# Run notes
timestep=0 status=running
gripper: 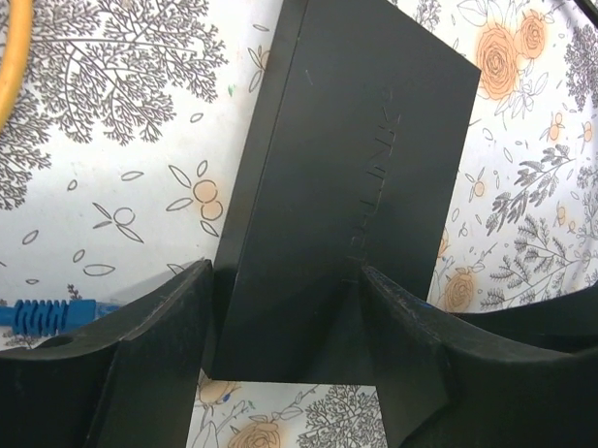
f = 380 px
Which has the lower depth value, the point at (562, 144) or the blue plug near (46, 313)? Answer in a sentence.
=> I'd say the blue plug near (46, 313).
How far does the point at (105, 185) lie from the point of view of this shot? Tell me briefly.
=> About 132 mm from the camera.
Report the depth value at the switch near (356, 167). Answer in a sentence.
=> I'd estimate 154 mm.
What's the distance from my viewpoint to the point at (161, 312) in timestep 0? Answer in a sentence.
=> The point at (161, 312) in timestep 0 sits about 94 mm away.
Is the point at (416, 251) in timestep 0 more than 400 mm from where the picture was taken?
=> no
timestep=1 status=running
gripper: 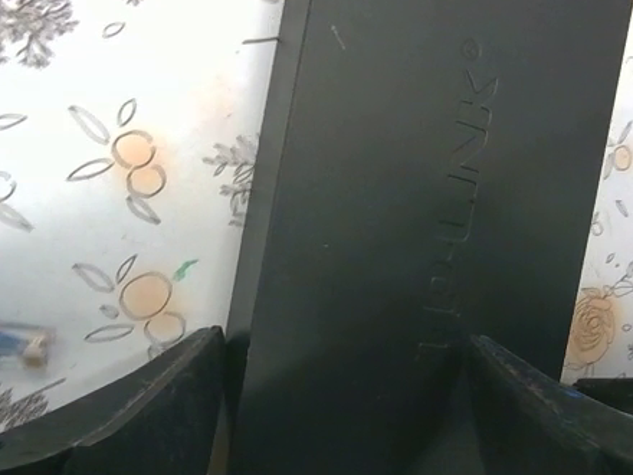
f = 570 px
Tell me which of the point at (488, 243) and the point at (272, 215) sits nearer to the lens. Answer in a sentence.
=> The point at (272, 215) is in front.
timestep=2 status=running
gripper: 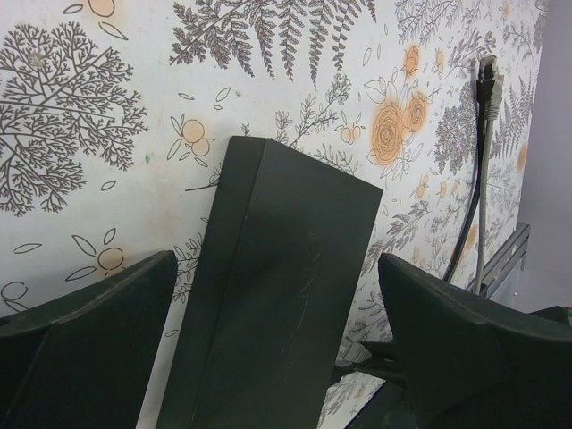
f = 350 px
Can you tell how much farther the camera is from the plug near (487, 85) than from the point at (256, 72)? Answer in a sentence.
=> I'd say 167 mm.
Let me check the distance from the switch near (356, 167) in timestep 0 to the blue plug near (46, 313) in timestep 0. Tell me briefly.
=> ~119 mm
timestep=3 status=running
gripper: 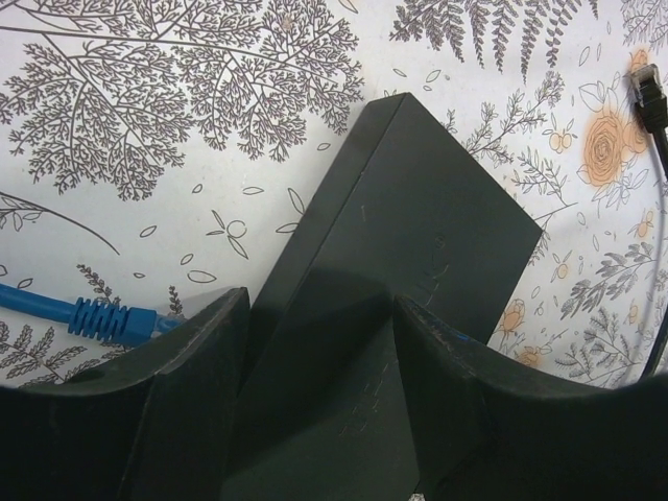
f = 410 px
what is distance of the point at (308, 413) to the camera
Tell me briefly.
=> 143 mm or so.
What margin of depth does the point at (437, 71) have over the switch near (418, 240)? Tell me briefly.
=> Roughly 24 mm farther from the camera.
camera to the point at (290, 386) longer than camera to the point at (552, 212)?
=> no
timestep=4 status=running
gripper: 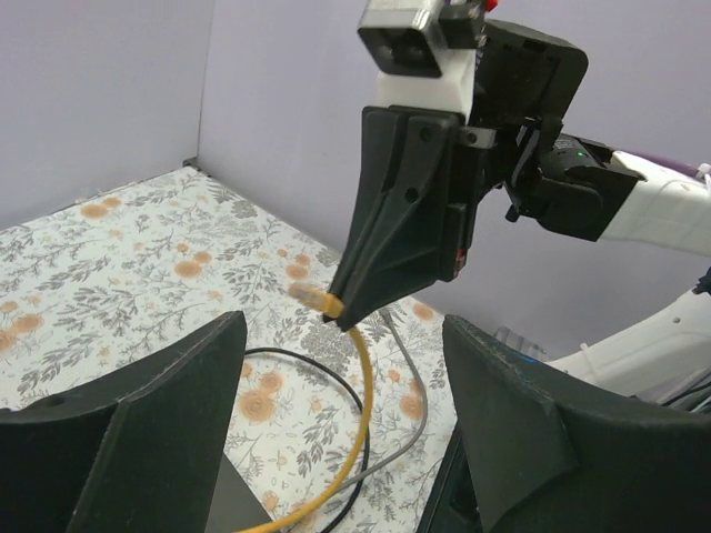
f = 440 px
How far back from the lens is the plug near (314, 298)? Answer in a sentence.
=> The depth is 207 mm.
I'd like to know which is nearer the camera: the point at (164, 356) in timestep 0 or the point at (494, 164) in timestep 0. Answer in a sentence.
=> The point at (164, 356) in timestep 0 is closer.
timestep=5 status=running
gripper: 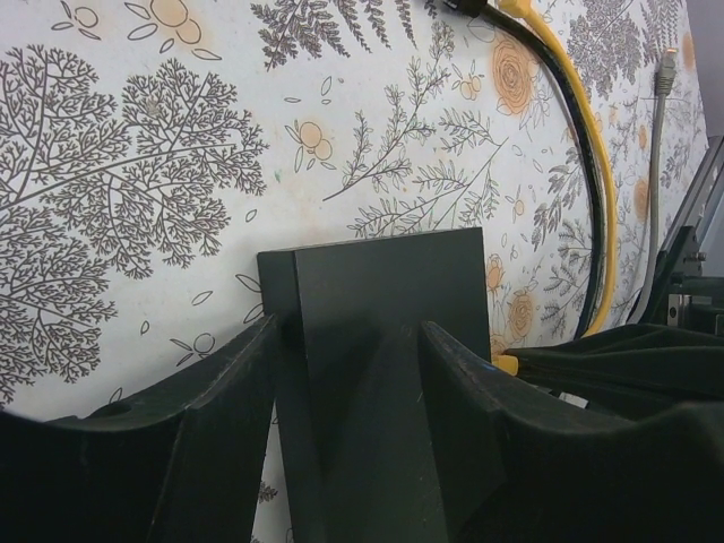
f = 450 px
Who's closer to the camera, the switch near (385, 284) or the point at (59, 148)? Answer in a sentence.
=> The point at (59, 148) is nearer.
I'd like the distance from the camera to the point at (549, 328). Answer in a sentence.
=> It's roughly 289 mm from the lens.
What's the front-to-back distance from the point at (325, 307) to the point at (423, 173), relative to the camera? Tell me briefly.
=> About 68 mm further away.
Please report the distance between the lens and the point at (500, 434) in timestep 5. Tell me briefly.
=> Somewhere near 67 mm.
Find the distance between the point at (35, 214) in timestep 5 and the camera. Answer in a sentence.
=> It's about 116 mm away.
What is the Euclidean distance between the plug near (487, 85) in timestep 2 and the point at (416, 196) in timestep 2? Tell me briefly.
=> roughly 139 mm
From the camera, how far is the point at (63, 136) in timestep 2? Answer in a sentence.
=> That's 116 mm.
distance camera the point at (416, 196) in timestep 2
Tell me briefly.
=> Roughly 297 mm from the viewpoint.
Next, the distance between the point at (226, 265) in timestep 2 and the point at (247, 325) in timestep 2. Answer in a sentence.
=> I get 29 mm.
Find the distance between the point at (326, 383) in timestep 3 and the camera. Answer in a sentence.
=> I'd say 145 mm.
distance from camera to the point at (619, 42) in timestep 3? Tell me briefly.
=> Somewhere near 233 mm.
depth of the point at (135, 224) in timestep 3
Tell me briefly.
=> Around 131 mm.
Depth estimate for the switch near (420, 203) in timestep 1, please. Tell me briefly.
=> Roughly 145 mm.
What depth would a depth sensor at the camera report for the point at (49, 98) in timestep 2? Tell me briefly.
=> 111 mm, roughly.
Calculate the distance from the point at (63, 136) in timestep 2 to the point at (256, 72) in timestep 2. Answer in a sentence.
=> I'd say 87 mm.
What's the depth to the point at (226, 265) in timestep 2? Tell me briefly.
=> Roughly 146 mm from the viewpoint.
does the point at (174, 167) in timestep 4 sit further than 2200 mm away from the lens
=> no
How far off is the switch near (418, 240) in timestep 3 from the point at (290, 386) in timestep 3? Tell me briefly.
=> Straight line: 70 mm.
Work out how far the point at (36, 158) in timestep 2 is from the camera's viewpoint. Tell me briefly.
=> About 112 mm from the camera.
